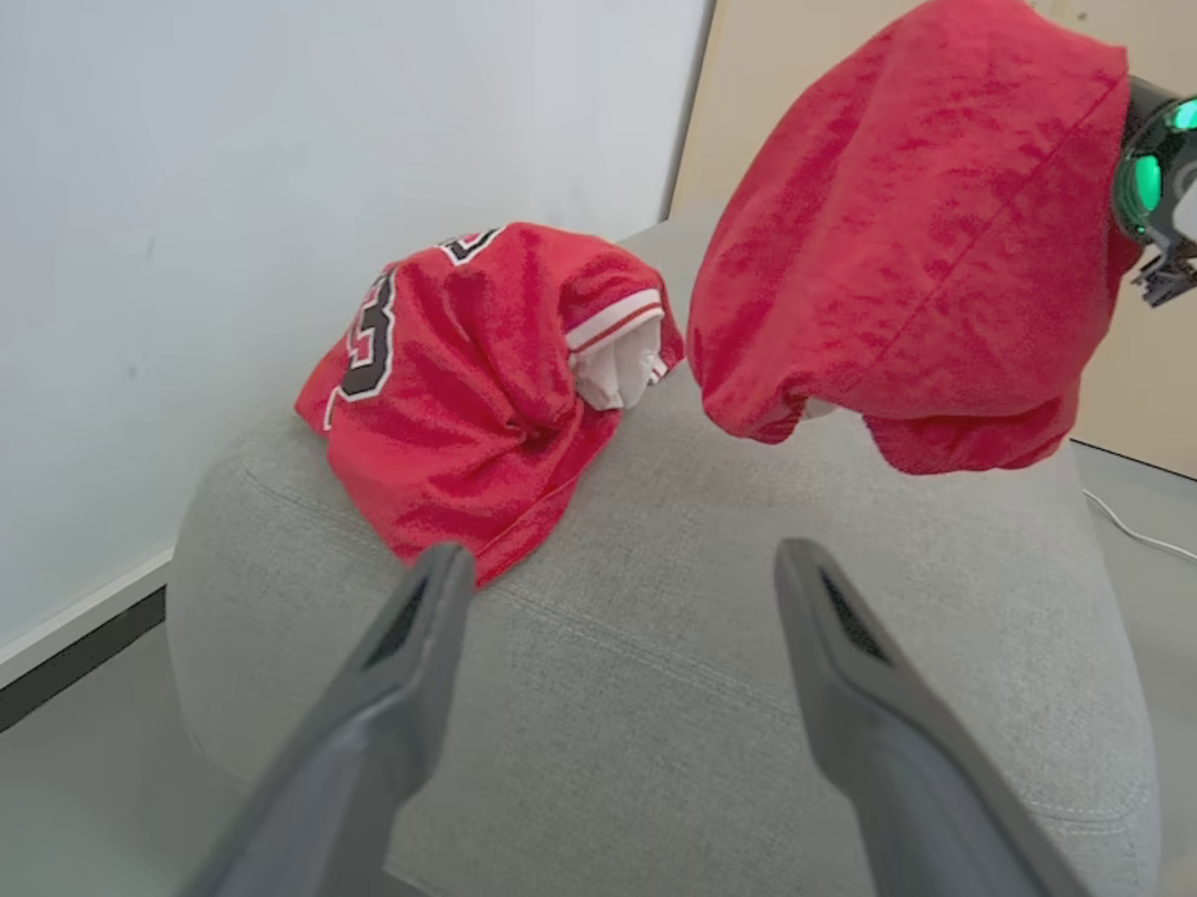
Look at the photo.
Across, is the red garment seen at <916, 264> bigger than 300 mm?
Answer: no
which is nearer, the red garment seen at <916, 264> or the light-grey seat seen at <627, 831>
Answer: the red garment
